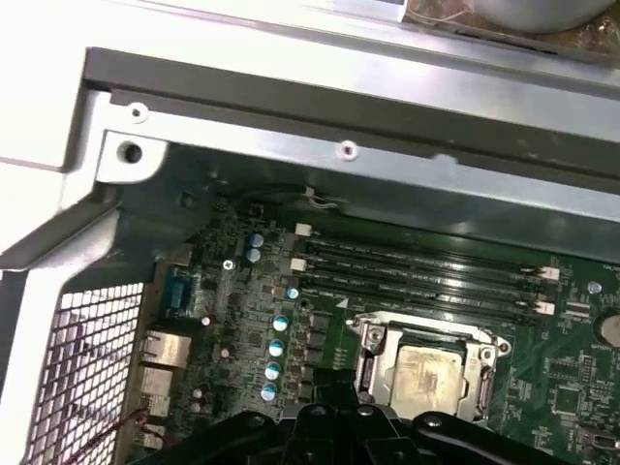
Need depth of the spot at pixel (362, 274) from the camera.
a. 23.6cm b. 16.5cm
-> a.
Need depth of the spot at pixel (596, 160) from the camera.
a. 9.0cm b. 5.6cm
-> a.
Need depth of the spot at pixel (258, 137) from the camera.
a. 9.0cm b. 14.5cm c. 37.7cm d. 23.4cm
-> a.
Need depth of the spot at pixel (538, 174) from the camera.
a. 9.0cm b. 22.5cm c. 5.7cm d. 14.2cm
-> a.
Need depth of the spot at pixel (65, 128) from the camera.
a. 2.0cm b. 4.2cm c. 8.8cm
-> c.
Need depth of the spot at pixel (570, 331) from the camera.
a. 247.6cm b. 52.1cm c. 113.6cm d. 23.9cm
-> d.
